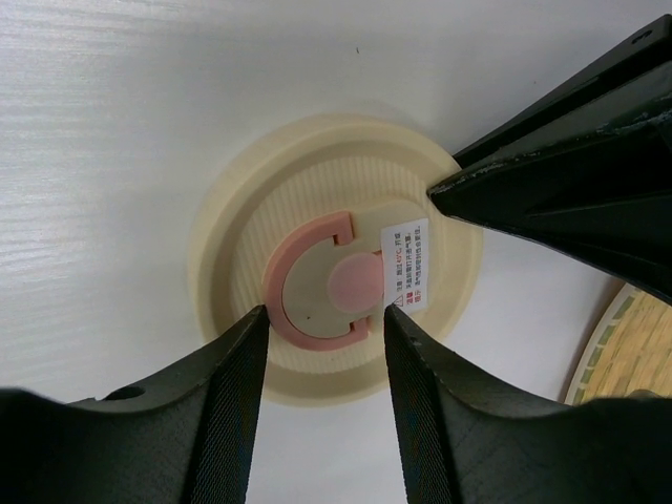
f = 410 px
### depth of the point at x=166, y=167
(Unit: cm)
13.2 centimetres

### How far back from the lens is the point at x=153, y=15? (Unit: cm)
11.5 centimetres

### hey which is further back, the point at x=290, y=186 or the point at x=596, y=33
The point at x=596, y=33

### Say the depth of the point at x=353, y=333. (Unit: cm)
16.3 centimetres

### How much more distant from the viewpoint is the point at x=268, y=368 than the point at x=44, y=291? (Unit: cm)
2.4 centimetres

